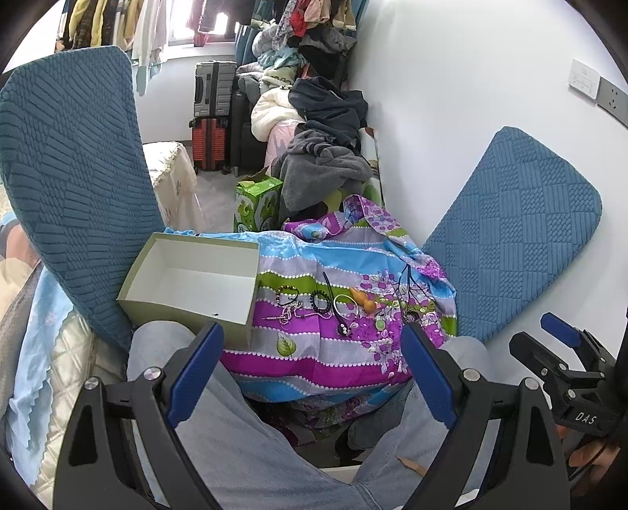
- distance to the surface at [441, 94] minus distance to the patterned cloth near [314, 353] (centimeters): 18.0
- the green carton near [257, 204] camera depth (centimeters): 93.4
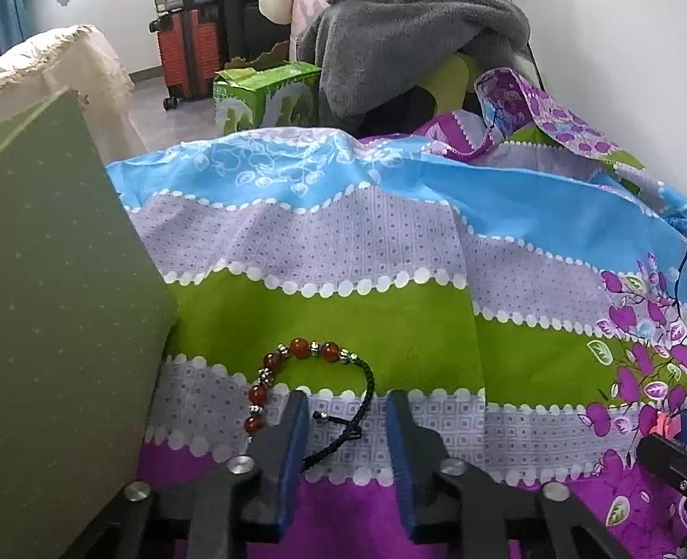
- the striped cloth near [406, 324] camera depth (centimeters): 13.5
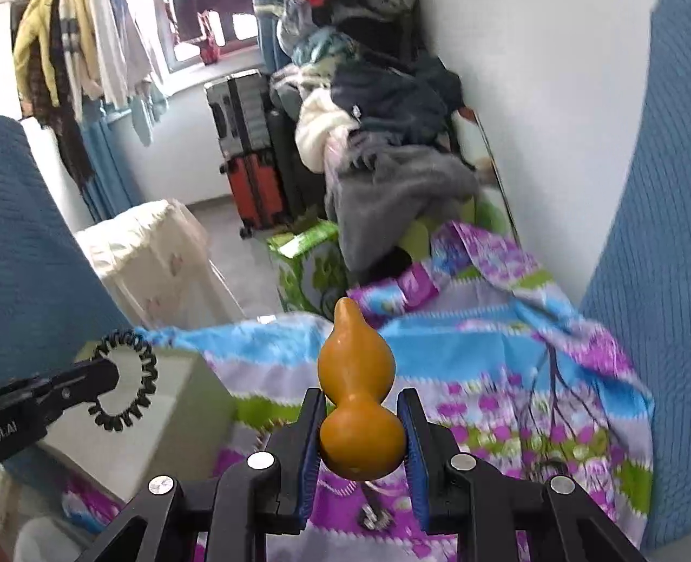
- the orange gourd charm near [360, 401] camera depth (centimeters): 10.0
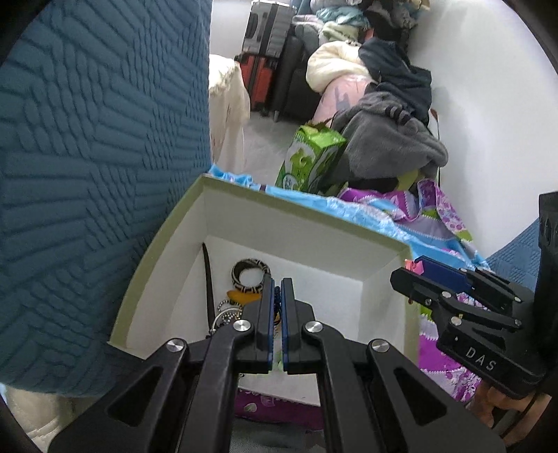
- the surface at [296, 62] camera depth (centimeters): 98.7
